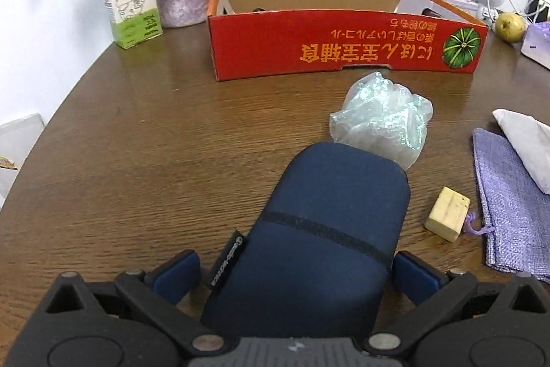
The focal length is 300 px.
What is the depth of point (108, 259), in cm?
15.3
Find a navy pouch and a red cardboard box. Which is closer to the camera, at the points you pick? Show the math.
Navy pouch: at (311, 271), depth ≈ 12.2 cm
Red cardboard box: at (313, 25), depth ≈ 25.9 cm
Compare the depths: 12.2 < 25.9
Closer to the camera: navy pouch
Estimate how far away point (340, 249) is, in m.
0.129
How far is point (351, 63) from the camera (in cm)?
30.0
